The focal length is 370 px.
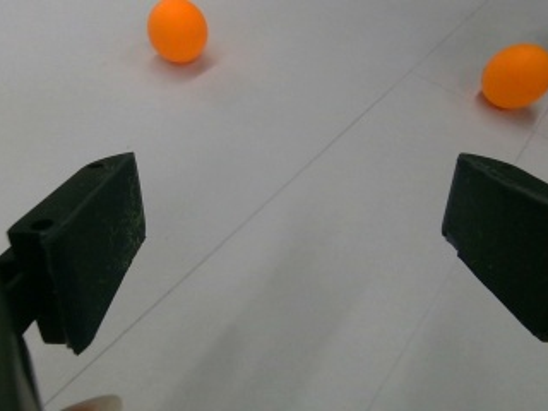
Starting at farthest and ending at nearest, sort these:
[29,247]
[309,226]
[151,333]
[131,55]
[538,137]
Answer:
[131,55] → [538,137] → [309,226] → [151,333] → [29,247]

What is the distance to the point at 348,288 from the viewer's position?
0.555ft

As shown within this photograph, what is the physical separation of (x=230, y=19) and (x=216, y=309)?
0.244 m

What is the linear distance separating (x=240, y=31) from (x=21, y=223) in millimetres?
266

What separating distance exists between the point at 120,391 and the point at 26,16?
0.964 ft

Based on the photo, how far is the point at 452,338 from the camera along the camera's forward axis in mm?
159

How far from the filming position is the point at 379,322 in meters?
0.160

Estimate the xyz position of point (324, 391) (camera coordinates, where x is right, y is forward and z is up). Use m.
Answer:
(0.019, 0.142, -0.071)

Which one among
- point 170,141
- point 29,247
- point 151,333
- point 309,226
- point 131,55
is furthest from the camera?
point 131,55

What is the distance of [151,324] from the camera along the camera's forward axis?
152 millimetres

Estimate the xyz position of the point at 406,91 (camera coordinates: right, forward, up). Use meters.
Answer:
(0.094, 0.262, 0.080)

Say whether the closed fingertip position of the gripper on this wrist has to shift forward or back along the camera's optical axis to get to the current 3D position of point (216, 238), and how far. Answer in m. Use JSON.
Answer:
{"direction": "forward", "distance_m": 0.072}

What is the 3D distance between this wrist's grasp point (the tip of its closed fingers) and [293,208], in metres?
0.087

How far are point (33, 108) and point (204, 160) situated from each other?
0.114 metres

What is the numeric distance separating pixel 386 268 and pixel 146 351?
11.2cm

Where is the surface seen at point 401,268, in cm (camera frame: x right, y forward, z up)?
(6.1, 17.8, -3.0)

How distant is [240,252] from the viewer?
0.176 meters

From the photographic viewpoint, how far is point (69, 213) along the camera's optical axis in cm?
7.1

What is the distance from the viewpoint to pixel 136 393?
0.137 m

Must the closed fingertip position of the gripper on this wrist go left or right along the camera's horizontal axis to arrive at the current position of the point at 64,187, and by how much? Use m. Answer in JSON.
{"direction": "left", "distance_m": 0.050}

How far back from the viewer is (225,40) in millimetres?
284

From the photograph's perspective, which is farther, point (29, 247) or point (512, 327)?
point (512, 327)

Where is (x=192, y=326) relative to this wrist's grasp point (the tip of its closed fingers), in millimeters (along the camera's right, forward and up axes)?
(-37, 46, -55)

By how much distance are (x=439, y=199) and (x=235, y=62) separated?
168 millimetres

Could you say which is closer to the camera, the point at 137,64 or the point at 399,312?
the point at 399,312

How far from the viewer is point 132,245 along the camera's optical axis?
0.098 m

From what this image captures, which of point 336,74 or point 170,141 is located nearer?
point 170,141
